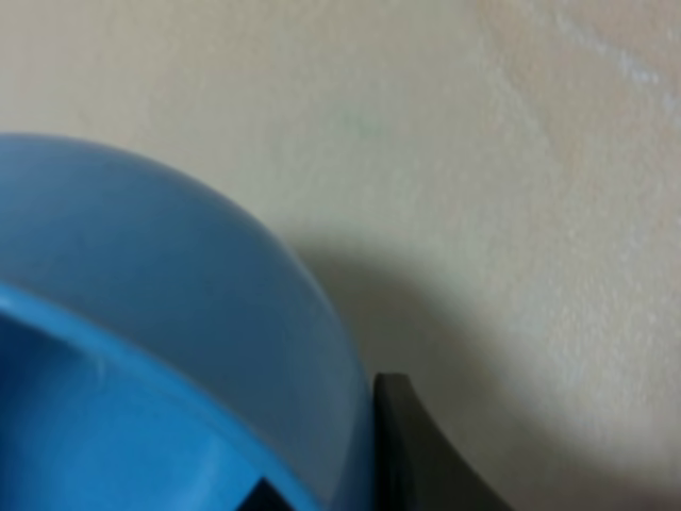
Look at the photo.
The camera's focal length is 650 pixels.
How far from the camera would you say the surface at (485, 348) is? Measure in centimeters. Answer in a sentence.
In this image, the depth of the surface at (485, 348) is roughly 16.0 centimeters.
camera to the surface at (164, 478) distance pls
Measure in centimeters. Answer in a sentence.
In this image, the depth of the surface at (164, 478) is roughly 13.8 centimeters.
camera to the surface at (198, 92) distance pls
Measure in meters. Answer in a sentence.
The camera is separated from the surface at (198, 92) by 0.169 meters.
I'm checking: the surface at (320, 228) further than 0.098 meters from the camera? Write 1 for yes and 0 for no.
1
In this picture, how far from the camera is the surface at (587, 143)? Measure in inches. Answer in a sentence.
The estimated depth of the surface at (587, 143) from the camera is 6.2 inches.
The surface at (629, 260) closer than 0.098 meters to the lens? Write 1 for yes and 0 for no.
0
